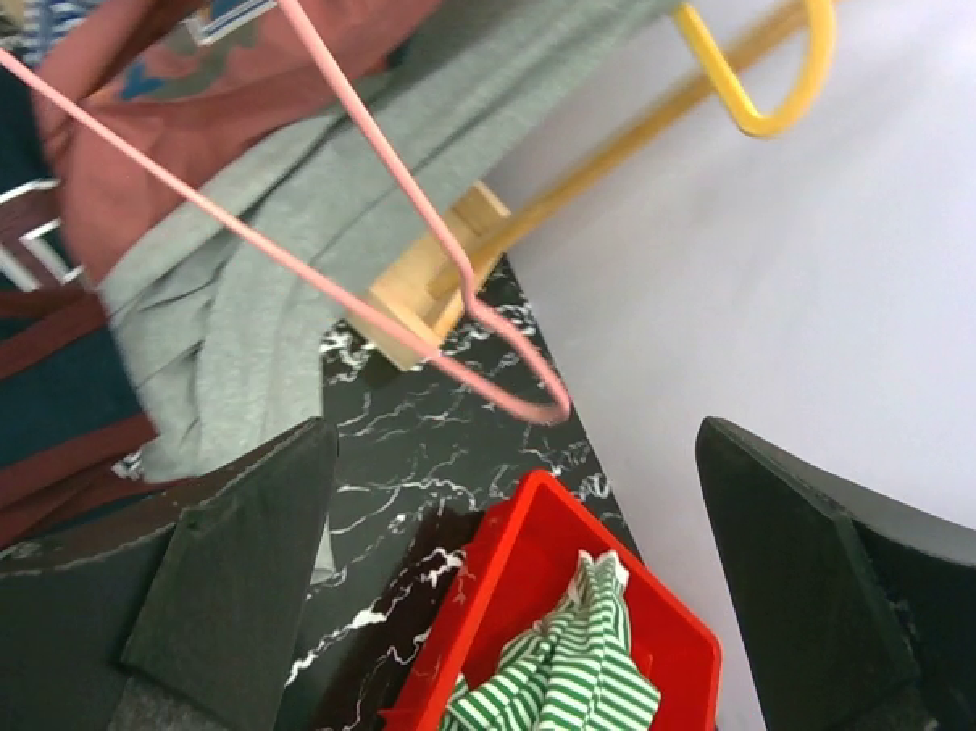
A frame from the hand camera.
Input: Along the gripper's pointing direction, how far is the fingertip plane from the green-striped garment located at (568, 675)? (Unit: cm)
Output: 3.0
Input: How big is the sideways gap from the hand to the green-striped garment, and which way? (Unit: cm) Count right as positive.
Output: 3.5
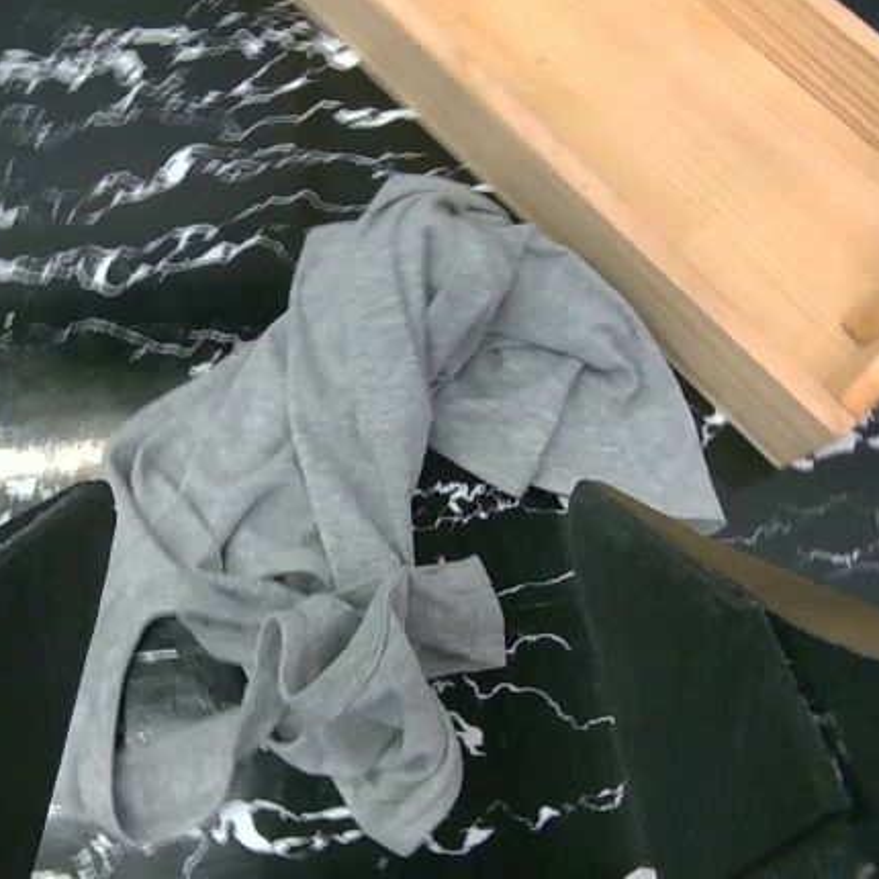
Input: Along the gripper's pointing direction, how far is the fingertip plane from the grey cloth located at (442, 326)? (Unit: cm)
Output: 17.9
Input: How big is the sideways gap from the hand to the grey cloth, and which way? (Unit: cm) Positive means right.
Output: 4.6
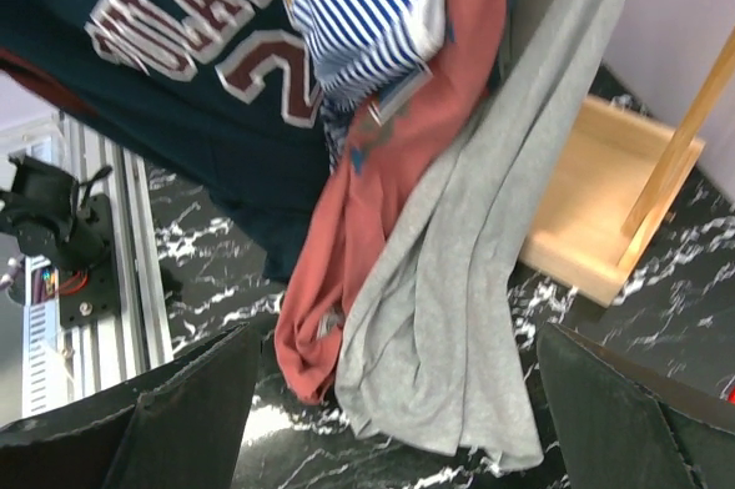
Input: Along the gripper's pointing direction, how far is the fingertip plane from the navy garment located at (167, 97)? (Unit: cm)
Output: 24.3
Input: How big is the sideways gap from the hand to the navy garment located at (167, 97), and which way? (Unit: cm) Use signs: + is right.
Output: -17.0
